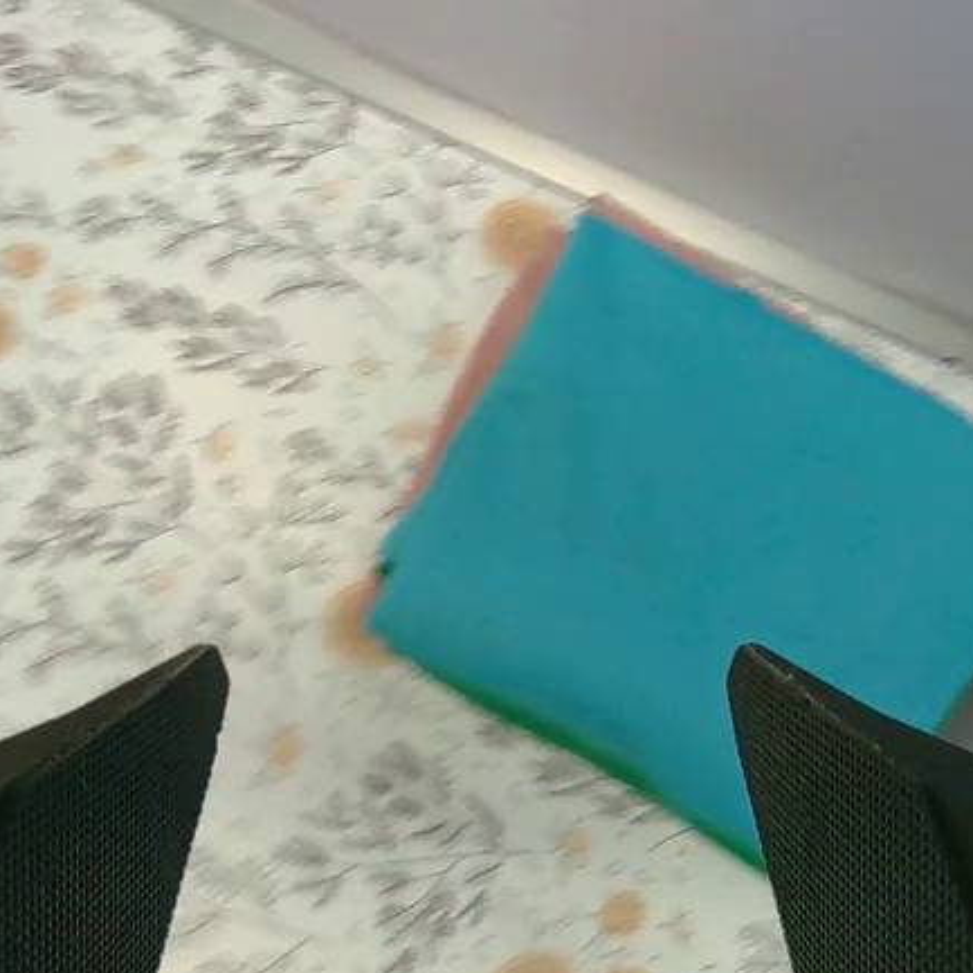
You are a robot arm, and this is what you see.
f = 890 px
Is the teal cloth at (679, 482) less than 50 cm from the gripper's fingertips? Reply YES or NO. YES.
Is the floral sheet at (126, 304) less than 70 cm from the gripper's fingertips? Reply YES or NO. YES.
